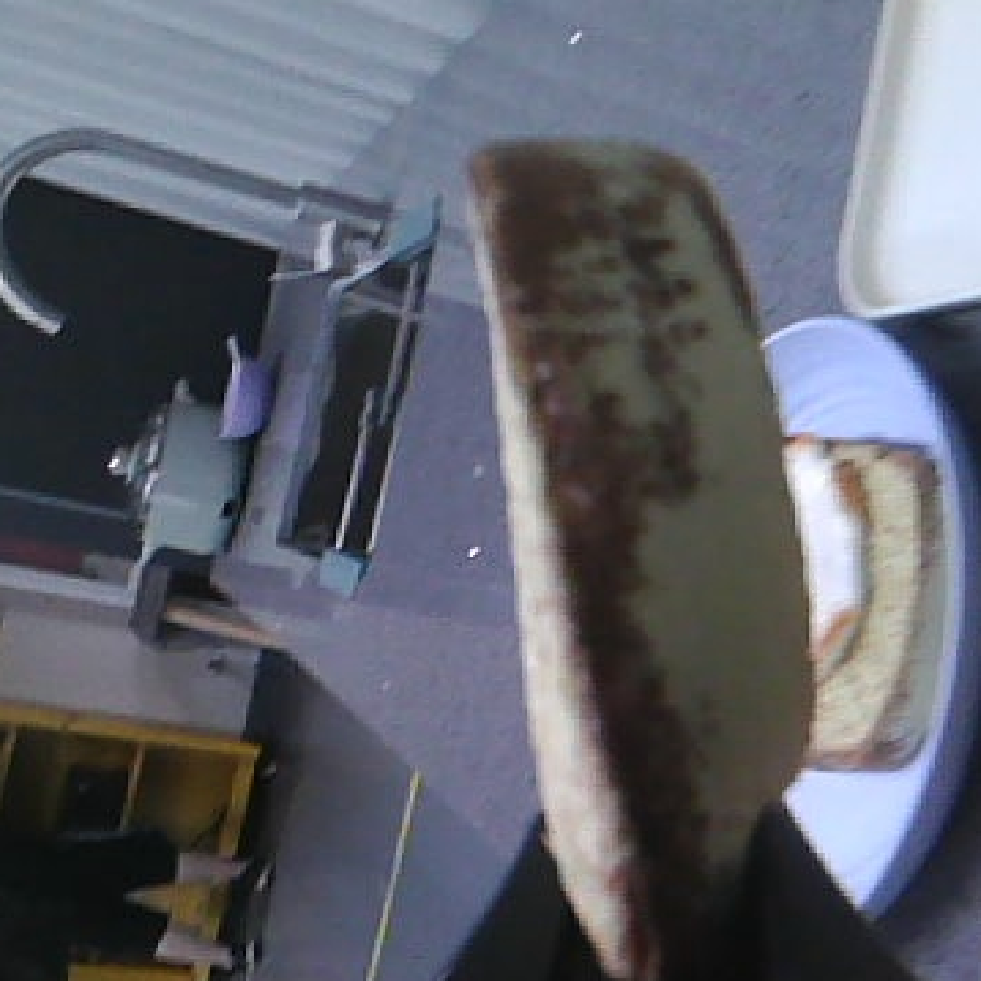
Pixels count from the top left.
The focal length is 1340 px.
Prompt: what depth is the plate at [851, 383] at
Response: It's 17.9 inches away.

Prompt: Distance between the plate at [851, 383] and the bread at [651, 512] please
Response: That's roughly 14.7 inches.

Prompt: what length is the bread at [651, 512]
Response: I'd put the bread at [651, 512] at 2.3 inches.

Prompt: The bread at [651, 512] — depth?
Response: Maybe 3.6 inches.

